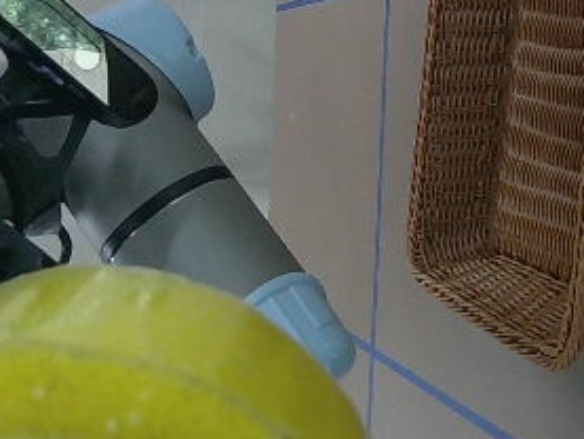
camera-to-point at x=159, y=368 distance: 12.6 cm
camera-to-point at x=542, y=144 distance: 73.2 cm
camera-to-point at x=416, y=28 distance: 96.8 cm
